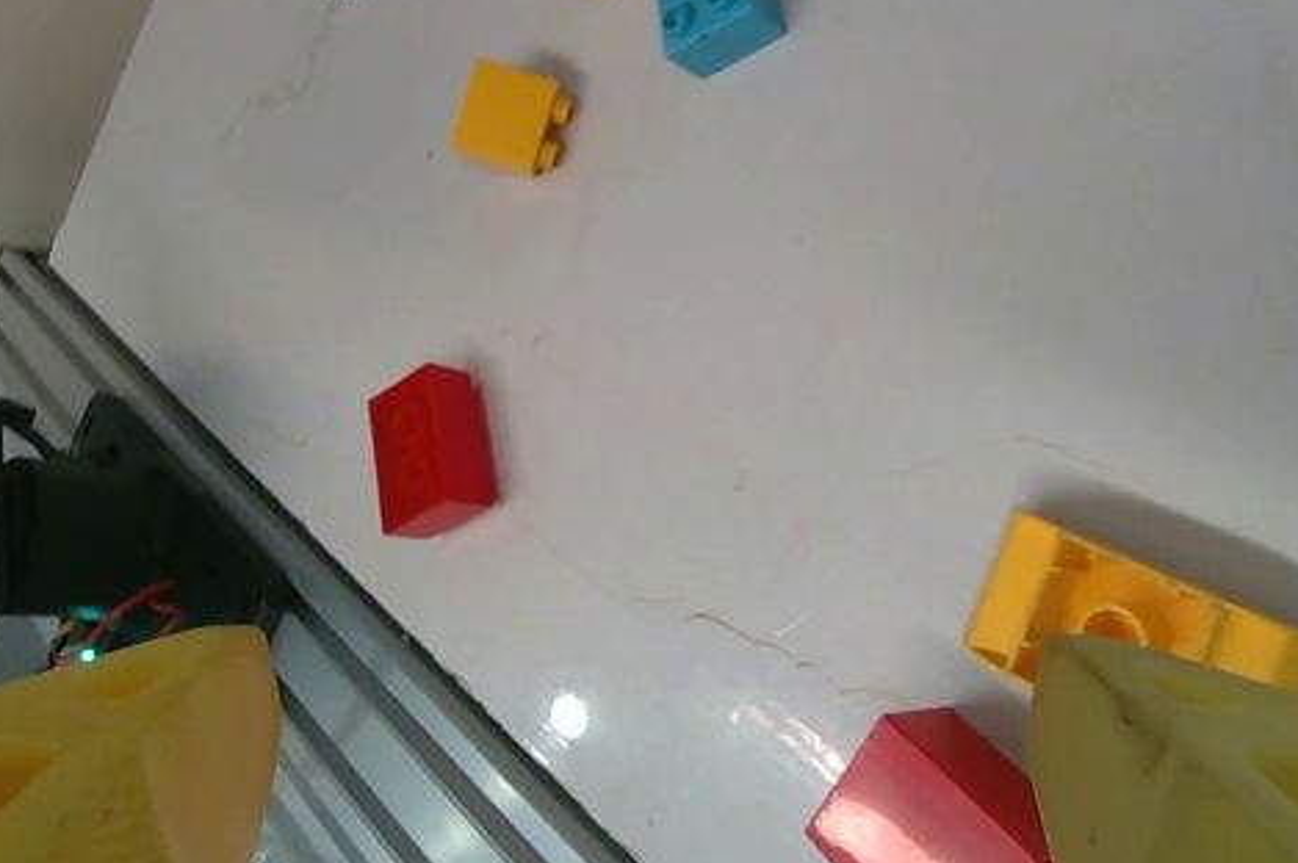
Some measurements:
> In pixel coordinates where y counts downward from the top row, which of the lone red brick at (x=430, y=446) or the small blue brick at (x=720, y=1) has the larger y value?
The lone red brick.
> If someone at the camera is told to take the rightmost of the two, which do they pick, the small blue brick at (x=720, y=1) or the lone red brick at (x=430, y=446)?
The small blue brick.
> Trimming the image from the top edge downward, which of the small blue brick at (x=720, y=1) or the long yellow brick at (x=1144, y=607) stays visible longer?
The long yellow brick.
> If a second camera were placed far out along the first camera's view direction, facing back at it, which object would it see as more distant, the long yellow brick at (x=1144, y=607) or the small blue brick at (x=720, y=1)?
The long yellow brick.
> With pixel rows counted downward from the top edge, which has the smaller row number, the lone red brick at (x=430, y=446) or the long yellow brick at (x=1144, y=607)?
The lone red brick.
